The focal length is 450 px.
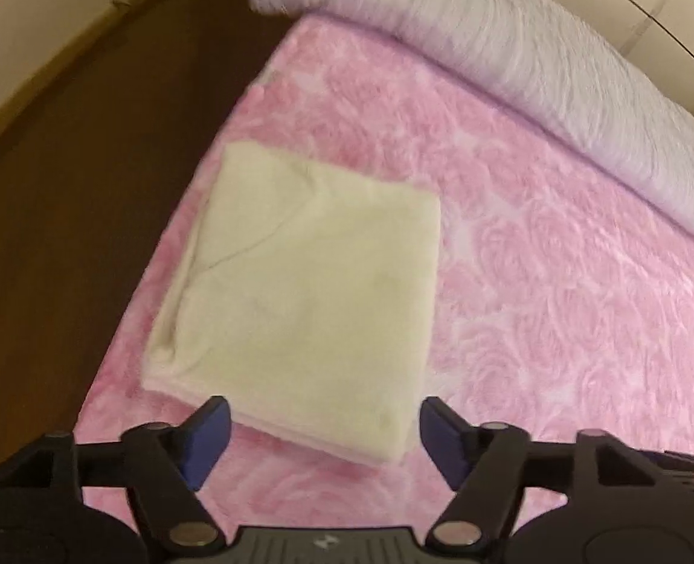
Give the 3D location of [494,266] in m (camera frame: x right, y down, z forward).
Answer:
(0.183, -0.020, 0.531)

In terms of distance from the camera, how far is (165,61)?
1323mm

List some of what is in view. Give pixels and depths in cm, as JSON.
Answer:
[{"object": "rolled lilac duvet", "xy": [516, 32], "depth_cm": 70.5}, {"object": "pink rose-patterned bedspread", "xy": [577, 285], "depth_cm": 58.2}, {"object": "cream fleece garment", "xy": [311, 298], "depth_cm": 34.6}]

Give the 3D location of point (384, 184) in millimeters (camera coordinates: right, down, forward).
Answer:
(40, -104, 466)

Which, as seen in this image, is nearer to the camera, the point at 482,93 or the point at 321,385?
the point at 321,385

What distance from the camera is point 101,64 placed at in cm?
121.7

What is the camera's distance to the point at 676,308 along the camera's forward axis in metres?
0.68

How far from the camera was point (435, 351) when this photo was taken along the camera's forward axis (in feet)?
1.44

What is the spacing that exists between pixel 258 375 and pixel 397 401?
10.9cm

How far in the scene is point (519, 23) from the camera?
0.72 meters

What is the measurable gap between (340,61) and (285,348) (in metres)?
0.49

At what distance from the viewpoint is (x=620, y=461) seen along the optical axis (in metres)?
0.08

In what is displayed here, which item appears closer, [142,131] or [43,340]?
[43,340]

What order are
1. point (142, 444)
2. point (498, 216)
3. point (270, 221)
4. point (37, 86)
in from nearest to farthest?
point (142, 444) → point (270, 221) → point (498, 216) → point (37, 86)

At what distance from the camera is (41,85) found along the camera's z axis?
1.05 meters

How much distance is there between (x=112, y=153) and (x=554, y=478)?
128.9cm

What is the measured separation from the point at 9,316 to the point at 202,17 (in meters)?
1.36

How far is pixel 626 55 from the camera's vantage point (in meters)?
1.73
